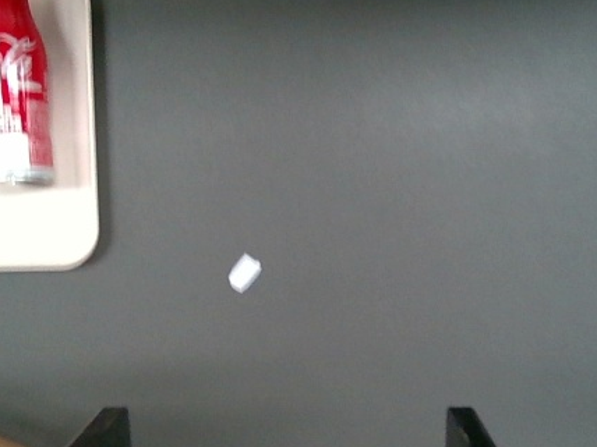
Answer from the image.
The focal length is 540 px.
Q1. Compute the depth of point 543,18 in camera coordinates. Use centimetres. A rough figure will do.
A1. 49 centimeters

Q2. What distance is point 134,156 from the camera at? Use centimetres. A rough figure will do.
A2. 50 centimeters

Q3. How far are point 543,18 and point 134,156 from each other? Use centimetres. A rough figure will do.
A3. 40 centimeters

Q4. What's the range from the camera to point 314,49? Use centimetres. A rough figure will do.
A4. 49 centimeters

Q5. What's the distance to point 28,386 from the camera position? Use centimetres. A rough figure will do.
A5. 50 centimeters

Q6. How far is point 403,116 away from point 314,49? Use centimetres. A rough figure will do.
A6. 10 centimeters

Q7. At what distance from the camera does point 569,312 appear? Use centimetres. A rough figure will do.
A7. 49 centimeters

